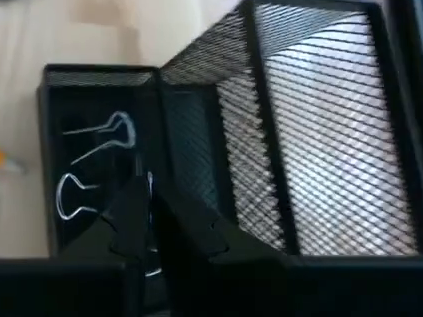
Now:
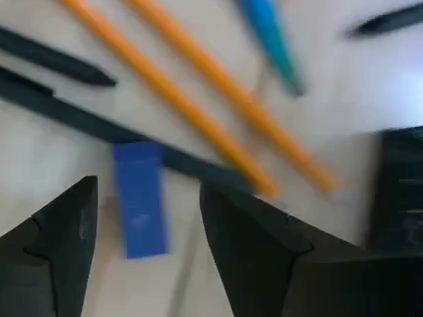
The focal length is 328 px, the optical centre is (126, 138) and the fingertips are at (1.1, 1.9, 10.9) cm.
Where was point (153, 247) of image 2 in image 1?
out of view
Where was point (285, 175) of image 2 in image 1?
out of view
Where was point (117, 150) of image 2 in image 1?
out of view
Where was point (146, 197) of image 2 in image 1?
out of view
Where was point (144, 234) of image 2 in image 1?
out of view
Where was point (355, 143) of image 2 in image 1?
[21, 102]
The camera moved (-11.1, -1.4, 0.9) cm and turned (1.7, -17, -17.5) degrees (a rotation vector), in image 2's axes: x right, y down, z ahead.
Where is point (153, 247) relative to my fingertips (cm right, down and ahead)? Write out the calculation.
In image 1: out of view, so can't triangulate
Depth ~ 13.9 cm
Right of the camera = (x - centre x) * depth / focal length = (153 - 126) * 13.9 / 328 = 1.1 cm
Down from the camera = (y - centre y) * depth / focal length = (247 - 138) * 13.9 / 328 = 4.6 cm
From the fingertips = (right, down, depth) - fingertips = (1.1, 4.6, 13.9) - (1.1, 1.9, 10.9) = (0.0, 2.7, 3.0) cm
Is that point where the fingertips would close? no
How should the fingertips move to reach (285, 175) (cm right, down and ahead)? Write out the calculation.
In image 1: out of view, so can't triangulate
Depth ~ 15.8 cm
Right of the camera = (x - centre x) * depth / focal length = (285 - 126) * 15.8 / 328 = 7.7 cm
Down from the camera = (y - centre y) * depth / focal length = (175 - 138) * 15.8 / 328 = 1.8 cm
From the fingertips = (right, down, depth) - fingertips = (7.7, 1.8, 15.8) - (1.1, 1.9, 10.9) = (6.6, -0.1, 4.9) cm
Is that point where the fingertips would close? no
